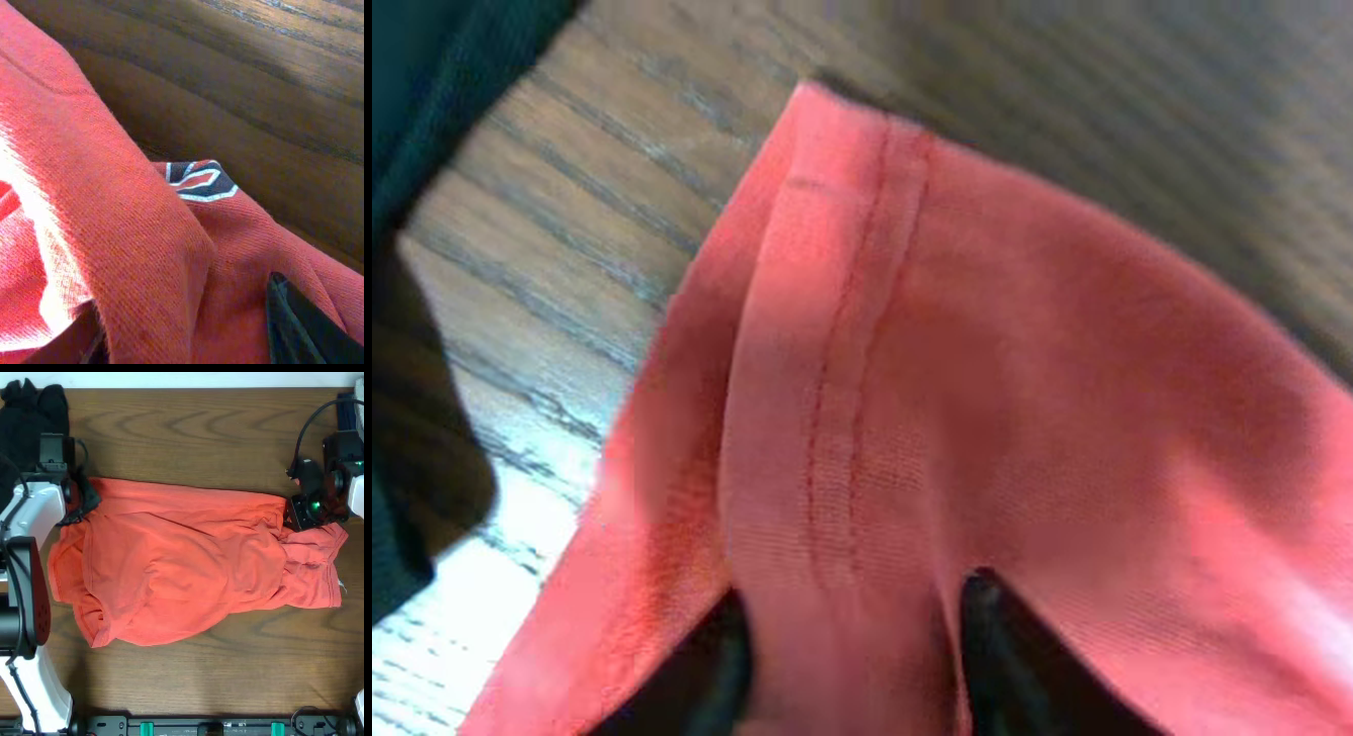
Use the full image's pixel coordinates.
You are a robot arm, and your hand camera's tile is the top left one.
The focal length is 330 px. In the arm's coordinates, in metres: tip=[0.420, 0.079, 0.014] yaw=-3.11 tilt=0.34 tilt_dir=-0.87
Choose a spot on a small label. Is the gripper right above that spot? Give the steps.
Small label: at (200, 180)
Where the gripper would land: (198, 301)
Gap right in the image ≈ -0.003 m
Gap up in the image ≈ 0.033 m
Image right, in the arm's axes = (cos(yaw), sin(yaw)) = (cos(-3.11), sin(-3.11)) = (-1.000, -0.032)
Image up, in the arm's axes = (-sin(yaw), cos(yaw)) = (0.032, -1.000)
Move = gap right * image right + gap up * image up = -0.003 * (-1.000, -0.032) + 0.033 * (0.032, -1.000) = (0.004, -0.033) m
New position = tip + move = (0.420, 0.079) + (0.004, -0.033) = (0.424, 0.046) m
Length of the move = sqrt(0.004^2 + (-0.033)^2) = 0.033 m
Lined up (within 0.02 m)? 0.033 >= 0.02, so no
